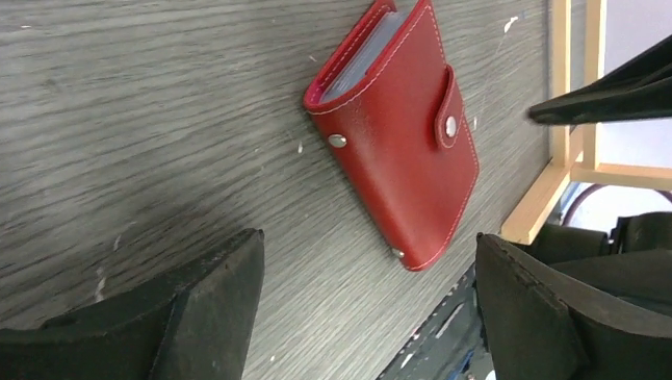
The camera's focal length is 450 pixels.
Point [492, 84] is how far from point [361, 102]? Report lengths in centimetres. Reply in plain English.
I get 17.7cm.
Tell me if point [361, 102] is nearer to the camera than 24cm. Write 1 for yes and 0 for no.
1
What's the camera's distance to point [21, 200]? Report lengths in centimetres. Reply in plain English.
The depth is 10.4cm.
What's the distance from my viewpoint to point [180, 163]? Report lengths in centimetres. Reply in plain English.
Roughly 13.2cm.
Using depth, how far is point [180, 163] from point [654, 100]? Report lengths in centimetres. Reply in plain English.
Straight line: 14.8cm.
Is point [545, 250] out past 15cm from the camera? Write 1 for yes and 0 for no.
1
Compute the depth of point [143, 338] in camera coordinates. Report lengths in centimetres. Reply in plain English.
It's about 7.7cm away.
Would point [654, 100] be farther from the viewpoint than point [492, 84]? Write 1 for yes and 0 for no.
0
